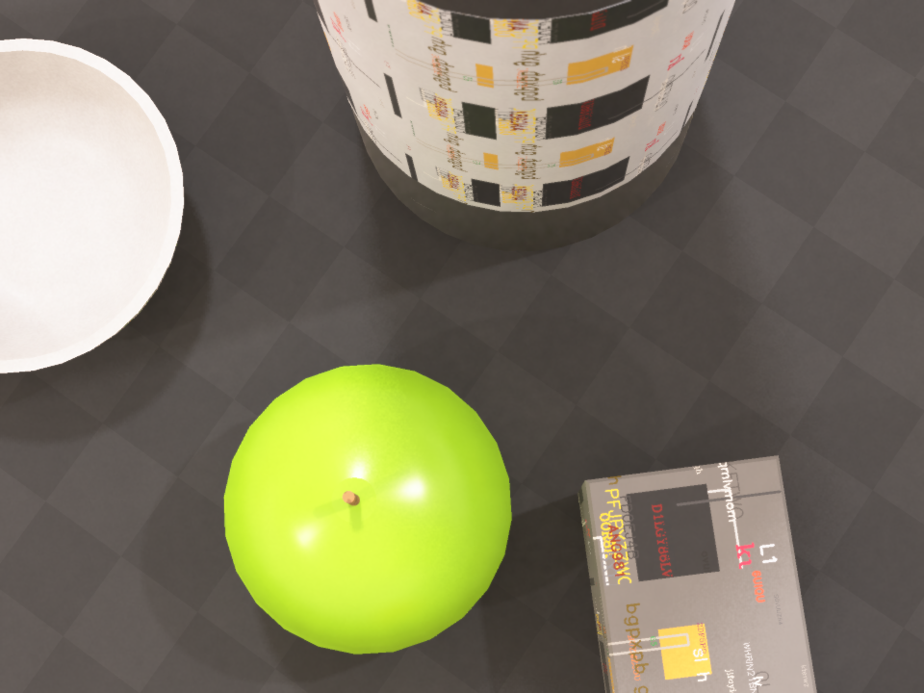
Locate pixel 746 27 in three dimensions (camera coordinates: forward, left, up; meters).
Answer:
(0.384, -0.074, 0.083)

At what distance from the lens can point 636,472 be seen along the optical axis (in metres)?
0.37

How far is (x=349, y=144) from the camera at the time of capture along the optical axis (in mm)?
383

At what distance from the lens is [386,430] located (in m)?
0.31

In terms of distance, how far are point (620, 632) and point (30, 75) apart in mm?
198

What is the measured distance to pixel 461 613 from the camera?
0.33 meters

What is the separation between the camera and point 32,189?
14.96 inches

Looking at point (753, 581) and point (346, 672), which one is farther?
point (346, 672)

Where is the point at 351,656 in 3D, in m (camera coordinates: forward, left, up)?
(0.362, 0.027, -0.076)

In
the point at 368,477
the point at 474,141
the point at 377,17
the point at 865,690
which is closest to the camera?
the point at 377,17

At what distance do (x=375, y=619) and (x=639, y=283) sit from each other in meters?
0.12

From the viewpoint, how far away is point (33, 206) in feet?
1.24

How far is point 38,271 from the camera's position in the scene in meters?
0.38

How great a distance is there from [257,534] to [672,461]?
10.9 centimetres

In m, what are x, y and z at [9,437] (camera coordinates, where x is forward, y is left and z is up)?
(0.374, 0.115, -0.023)

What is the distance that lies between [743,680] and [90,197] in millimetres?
201

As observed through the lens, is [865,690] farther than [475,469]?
Yes

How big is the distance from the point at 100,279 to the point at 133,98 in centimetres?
4.8

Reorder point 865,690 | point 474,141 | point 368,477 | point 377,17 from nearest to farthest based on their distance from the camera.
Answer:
point 377,17, point 474,141, point 368,477, point 865,690

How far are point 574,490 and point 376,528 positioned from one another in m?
0.07

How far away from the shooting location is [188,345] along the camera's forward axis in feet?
1.23

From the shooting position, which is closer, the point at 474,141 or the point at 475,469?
the point at 474,141

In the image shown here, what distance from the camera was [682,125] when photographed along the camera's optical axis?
13.13 inches
